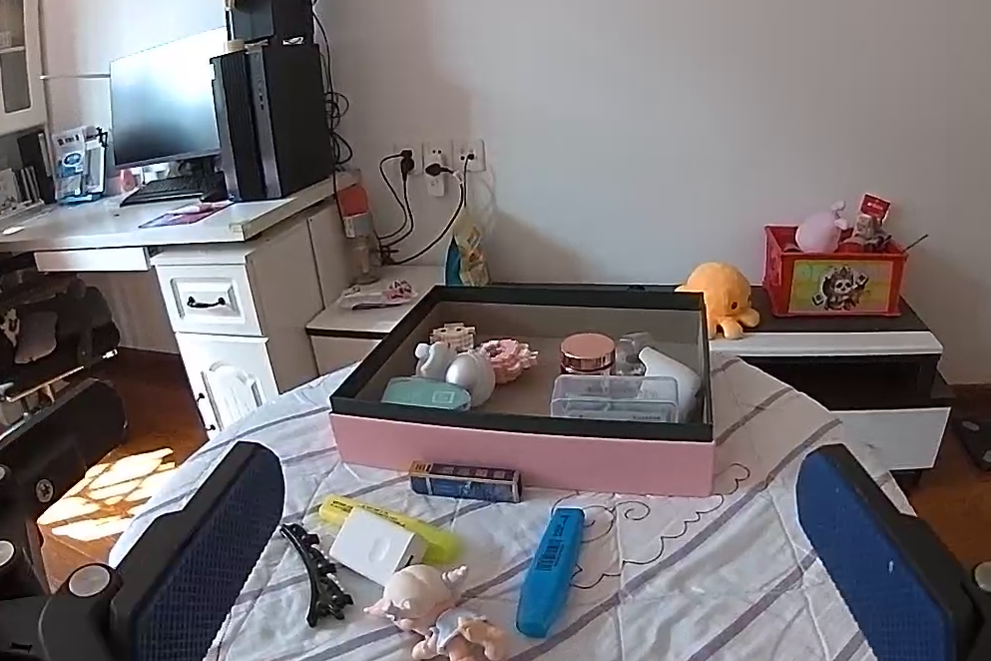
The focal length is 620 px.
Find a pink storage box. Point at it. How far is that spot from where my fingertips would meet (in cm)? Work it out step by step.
Where the fingertips would meet: pixel (540, 445), depth ≈ 12.9 cm
Pink storage box: pixel (510, 431), depth ≈ 41.5 cm
Forward = object depth - fingertip depth = 41.5 - 12.9 = 28.6 cm
Right of the fingertips ≈ -1.8 cm
Down from the fingertips ≈ 7.1 cm
Total distance = sqrt(forward^2 + right^2 + down^2) = sqrt(28.6^2 + (-1.8)^2 + 7.1^2) = 29.5 cm
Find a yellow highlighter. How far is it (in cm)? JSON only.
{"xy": [444, 544], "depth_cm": 35.8}
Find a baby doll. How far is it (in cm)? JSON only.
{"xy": [422, 598], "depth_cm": 29.2}
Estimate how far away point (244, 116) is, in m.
1.31
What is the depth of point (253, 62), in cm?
126.6
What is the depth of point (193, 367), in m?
1.34
